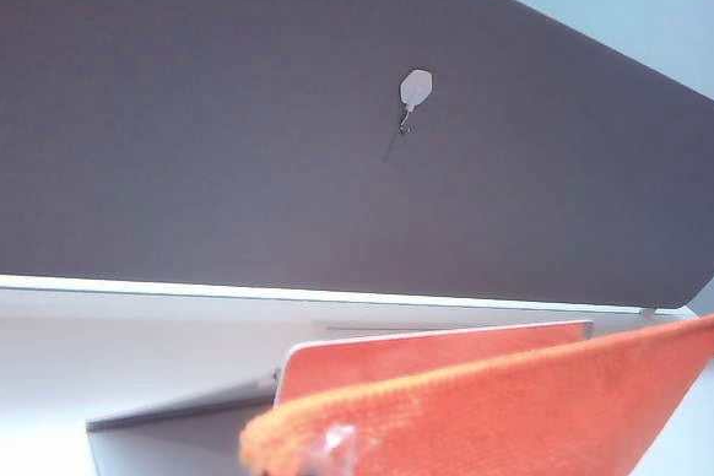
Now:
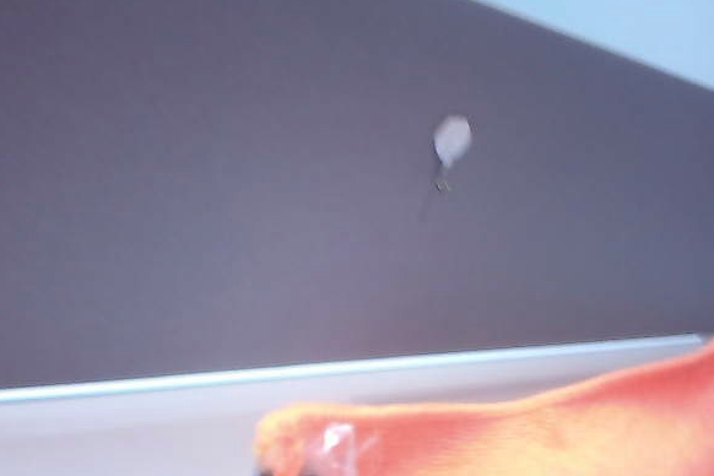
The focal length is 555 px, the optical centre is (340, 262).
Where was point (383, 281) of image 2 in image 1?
[348, 215]
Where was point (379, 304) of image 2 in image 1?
[343, 238]
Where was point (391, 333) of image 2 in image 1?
[353, 267]
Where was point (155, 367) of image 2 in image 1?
[136, 271]
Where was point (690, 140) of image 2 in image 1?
[632, 113]
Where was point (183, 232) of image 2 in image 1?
[170, 143]
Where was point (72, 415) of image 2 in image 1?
[59, 306]
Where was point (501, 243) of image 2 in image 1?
[456, 192]
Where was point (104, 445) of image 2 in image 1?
[87, 333]
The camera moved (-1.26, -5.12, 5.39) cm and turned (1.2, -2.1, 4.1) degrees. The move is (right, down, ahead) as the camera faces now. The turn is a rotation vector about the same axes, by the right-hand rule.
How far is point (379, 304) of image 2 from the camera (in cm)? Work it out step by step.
Match in image 1: (343, 238)
Lens distortion: small
Corrected for the turn = (343, 238) rotated by (-1.2, 2.1, -4.1) degrees = (362, 249)
Parallax in y = 249 - 304 = -55 px
Pixels from centre = 249 - 262 = -13 px
Depth = (focal length * move down - pixels from centre * move ahead) / parallax = (555 * (-5.12) - (-13) * 5.39) / (-55) = (-2841.6 - (-70.07)) / (-55) = -2771.53 / (-55) = 50.4 cm
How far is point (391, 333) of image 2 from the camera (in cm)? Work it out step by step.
Match in image 1: (353, 267)
Lens distortion: small
Corrected for the turn = (353, 267) rotated by (-1.2, 2.1, -4.1) degrees = (374, 277)
Parallax in y = 277 - 333 = -56 px
Pixels from centre = 277 - 262 = 15 px
Depth = (focal length * move down - pixels from centre * move ahead) / parallax = (555 * (-5.12) - 15 * 5.39) / (-56) = (-2841.6 - 80.85) / (-56) = -2922.45 / (-56) = 52.2 cm
